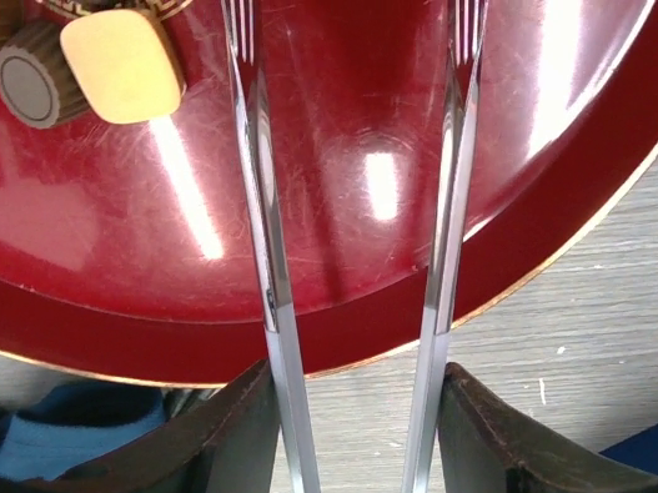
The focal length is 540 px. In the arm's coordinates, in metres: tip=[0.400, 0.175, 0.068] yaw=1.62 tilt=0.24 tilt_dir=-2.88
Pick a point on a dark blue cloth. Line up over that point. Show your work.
Dark blue cloth: at (25, 443)
Spot straight below the gripper: (365, 271)
Offset right in the image ≈ -0.141 m
Offset up in the image ≈ -0.074 m
Image right, in the arm's axes = (cos(yaw), sin(yaw)) = (cos(1.62), sin(1.62)) = (-0.049, 0.999)
Image up, in the arm's axes = (-sin(yaw), cos(yaw)) = (-0.999, -0.049)
Move = offset right * image right + offset up * image up = -0.141 * (-0.049, 0.999) + (-0.074) * (-0.999, -0.049) = (0.081, -0.137) m
Target = tip + move = (0.400, 0.175) + (0.081, -0.137) = (0.481, 0.038) m
Length of the move = sqrt(0.081^2 + (-0.137)^2) = 0.159 m
Lined up to begin with (within 0.02 m)? 0.159 >= 0.02, so no
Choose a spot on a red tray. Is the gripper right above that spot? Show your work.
Red tray: at (51, 242)
Spot straight below the gripper: (365, 271)
Offset right in the image ≈ -0.111 m
Offset up in the image ≈ 0.008 m
Image right, in the arm's axes = (cos(yaw), sin(yaw)) = (cos(1.62), sin(1.62)) = (-0.049, 0.999)
Image up, in the arm's axes = (-sin(yaw), cos(yaw)) = (-0.999, -0.049)
Move = offset right * image right + offset up * image up = -0.111 * (-0.049, 0.999) + 0.008 * (-0.999, -0.049) = (-0.003, -0.111) m
Target = tip + move = (0.400, 0.175) + (-0.003, -0.111) = (0.397, 0.064) m
Length of the move = sqrt((-0.003)^2 + (-0.111)^2) = 0.111 m
Lined up (within 0.02 m)? 0.111 >= 0.02, so no
